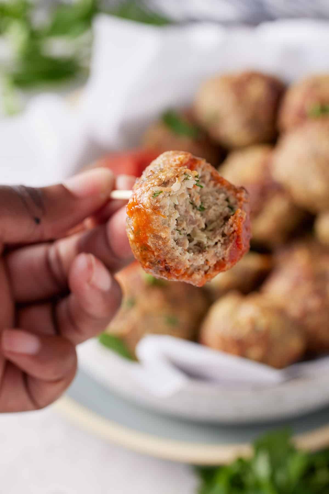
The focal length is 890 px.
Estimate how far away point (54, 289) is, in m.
0.314
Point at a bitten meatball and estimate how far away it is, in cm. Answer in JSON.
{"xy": [187, 219], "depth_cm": 24.5}
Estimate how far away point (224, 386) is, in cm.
35.6
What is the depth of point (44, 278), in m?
0.312
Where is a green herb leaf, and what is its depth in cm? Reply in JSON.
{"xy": [179, 124], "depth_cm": 43.8}
